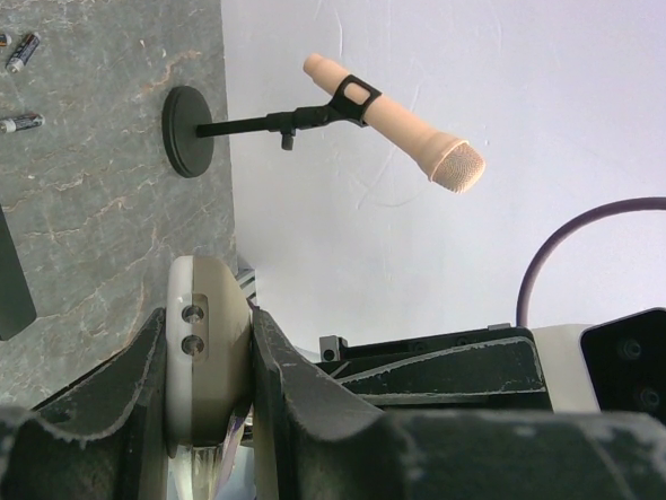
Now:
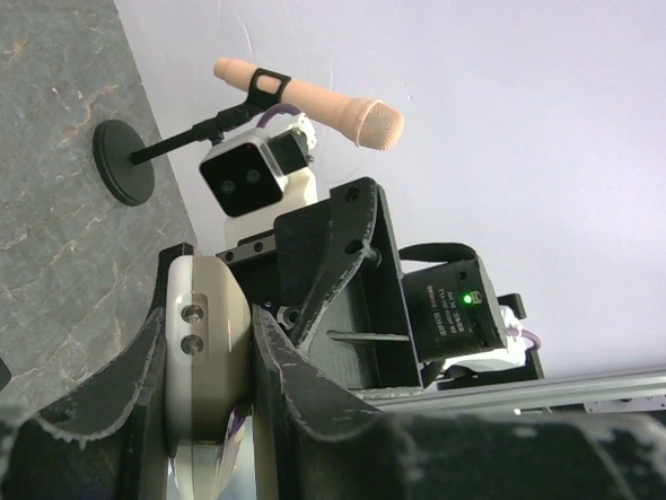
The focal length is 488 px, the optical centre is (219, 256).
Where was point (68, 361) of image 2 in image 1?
[89, 315]
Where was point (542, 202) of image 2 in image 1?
[590, 283]
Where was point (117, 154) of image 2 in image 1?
[185, 122]
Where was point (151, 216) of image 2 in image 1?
[199, 191]
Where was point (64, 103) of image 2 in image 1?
[148, 58]
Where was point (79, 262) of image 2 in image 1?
[123, 220]
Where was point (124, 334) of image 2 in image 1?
[146, 302]
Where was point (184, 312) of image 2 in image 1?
moved
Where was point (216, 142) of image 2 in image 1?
[286, 137]
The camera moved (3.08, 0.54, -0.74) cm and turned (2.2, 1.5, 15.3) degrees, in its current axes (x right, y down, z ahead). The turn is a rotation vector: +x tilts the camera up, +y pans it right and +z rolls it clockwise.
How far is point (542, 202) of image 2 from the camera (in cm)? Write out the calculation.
Same point in image 1: (590, 283)
Lens distortion: small
With the camera's turn undone = (590, 283) rotated by (-2.2, -1.5, -15.3) degrees = (567, 206)
Shift in x = 567 - 542 = 25 px
Pixels from centre = 567 - 219 = 348 px
Depth = (focal length · move right - pixels from centre · move ahead) / shift = (488 · 3.08 - 348 · (-0.74)) / 25 = (1503.04 - (-257.52)) / 25 = 1760.56 / 25 = 70.4 cm
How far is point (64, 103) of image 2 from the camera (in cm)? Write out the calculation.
Same point in image 1: (148, 58)
Lens distortion: small
With the camera's turn undone = (148, 58) rotated by (-2.2, -1.5, -15.3) degrees = (89, 105)
Shift in x = 89 - 64 = 25 px
Pixels from centre = 89 - 219 = -130 px
Depth = (focal length · move right - pixels from centre · move ahead) / shift = (488 · 3.08 - (-130) · (-0.74)) / 25 = (1503.04 - 96.2) / 25 = 1406.84 / 25 = 56.3 cm
